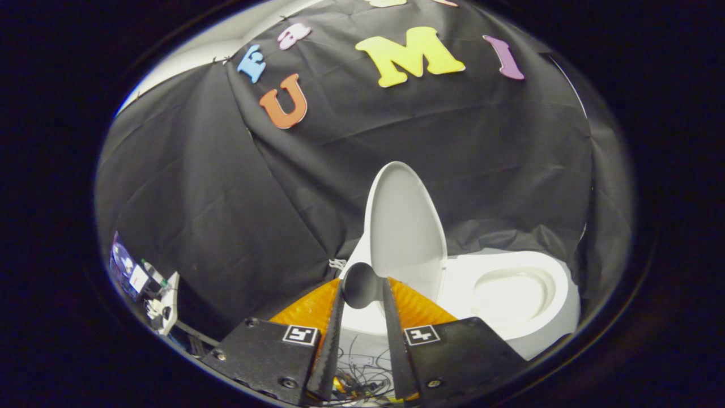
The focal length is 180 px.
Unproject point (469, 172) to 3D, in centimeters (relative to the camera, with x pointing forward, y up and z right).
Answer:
(82.8, 20.7, 52.7)

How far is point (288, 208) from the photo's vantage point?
3.787 ft

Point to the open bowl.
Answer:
(512, 294)

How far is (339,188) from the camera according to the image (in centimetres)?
113.4

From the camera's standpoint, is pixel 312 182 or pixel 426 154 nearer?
pixel 426 154

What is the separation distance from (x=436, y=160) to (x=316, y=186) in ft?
2.48

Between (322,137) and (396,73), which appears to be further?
(322,137)

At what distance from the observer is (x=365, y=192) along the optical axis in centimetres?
110.1

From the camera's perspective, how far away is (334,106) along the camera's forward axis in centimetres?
81.5

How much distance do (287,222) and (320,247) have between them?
32.7cm

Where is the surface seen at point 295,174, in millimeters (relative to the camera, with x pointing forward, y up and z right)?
(1139, 254, -480)

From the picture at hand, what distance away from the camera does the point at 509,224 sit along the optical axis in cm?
91.6

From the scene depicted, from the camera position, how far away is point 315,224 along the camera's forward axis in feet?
4.15

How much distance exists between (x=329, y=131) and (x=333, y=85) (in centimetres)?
31.1

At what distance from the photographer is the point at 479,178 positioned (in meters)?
0.83

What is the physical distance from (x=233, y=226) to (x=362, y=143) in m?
0.98

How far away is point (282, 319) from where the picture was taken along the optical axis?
75mm

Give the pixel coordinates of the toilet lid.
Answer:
[403, 226]

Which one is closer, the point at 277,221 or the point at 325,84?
the point at 325,84
